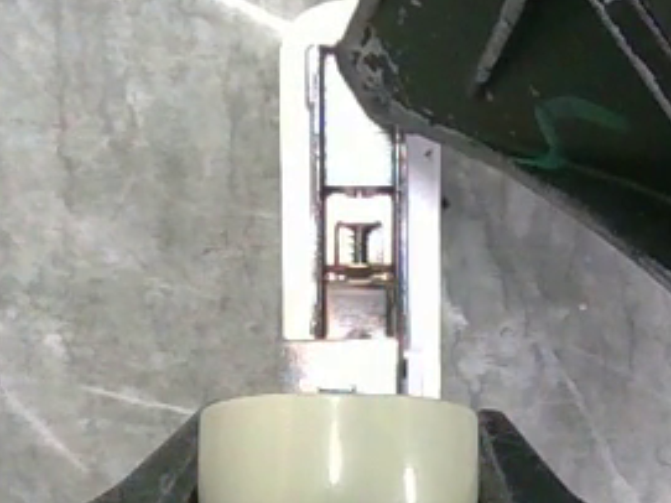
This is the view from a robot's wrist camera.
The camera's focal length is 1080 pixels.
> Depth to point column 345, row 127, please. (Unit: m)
Looks like 0.192 m.
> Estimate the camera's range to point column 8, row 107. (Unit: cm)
Roughly 19.7 cm.
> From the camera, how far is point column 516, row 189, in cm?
Somewhere near 22.4 cm.
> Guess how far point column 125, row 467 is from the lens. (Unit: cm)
About 20.5 cm.
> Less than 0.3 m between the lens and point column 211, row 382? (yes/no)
yes
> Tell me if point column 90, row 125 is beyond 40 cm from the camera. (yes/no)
no
